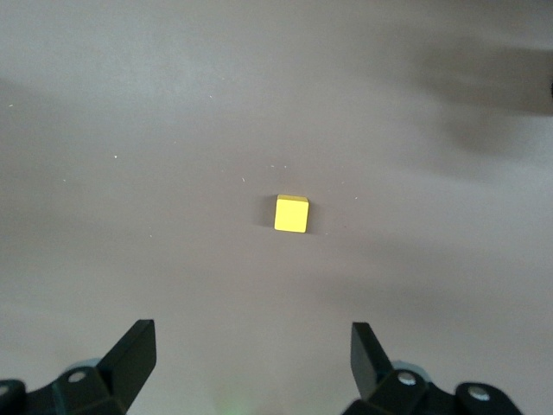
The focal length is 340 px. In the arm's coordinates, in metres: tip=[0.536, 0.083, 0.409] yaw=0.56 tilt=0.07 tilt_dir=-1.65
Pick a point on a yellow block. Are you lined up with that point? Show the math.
Yellow block: at (290, 218)
Going straight down, the gripper lands at: (278, 207)
Gap right in the image ≈ 0.019 m
Gap up in the image ≈ -0.019 m
Image right, in the arm's axes = (cos(yaw), sin(yaw)) = (cos(0.56), sin(0.56)) = (0.847, 0.531)
Image up, in the arm's axes = (-sin(yaw), cos(yaw)) = (-0.531, 0.847)
Move = gap right * image right + gap up * image up = 0.019 * (0.847, 0.531) + (-0.019) * (-0.531, 0.847) = (0.026, -0.006) m
Goal = tip + move = (0.536, 0.083) + (0.026, -0.006) = (0.562, 0.077) m
Distance to move = sqrt(0.026^2 + (-0.006)^2) = 0.027 m
Lined up (within 0.02 m)? 0.027 >= 0.02, so no
